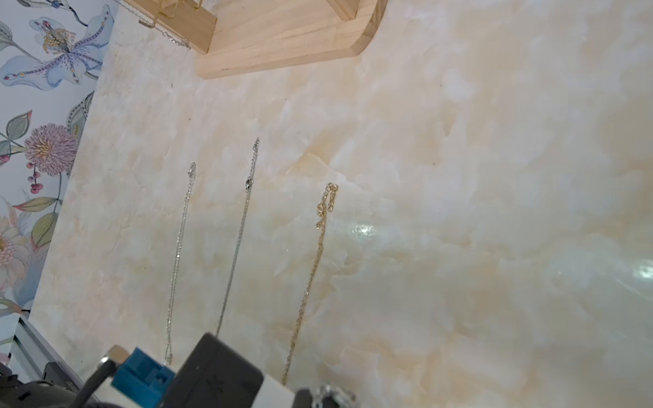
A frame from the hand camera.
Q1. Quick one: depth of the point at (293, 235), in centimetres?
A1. 29.0 cm.

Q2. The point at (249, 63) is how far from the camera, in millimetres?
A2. 359 mm.

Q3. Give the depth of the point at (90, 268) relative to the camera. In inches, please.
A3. 20.0 in.

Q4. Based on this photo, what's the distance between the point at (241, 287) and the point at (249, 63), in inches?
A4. 8.0 in.

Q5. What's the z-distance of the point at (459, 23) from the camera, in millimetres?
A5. 243 mm.

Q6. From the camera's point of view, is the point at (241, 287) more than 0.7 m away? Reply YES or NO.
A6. NO.

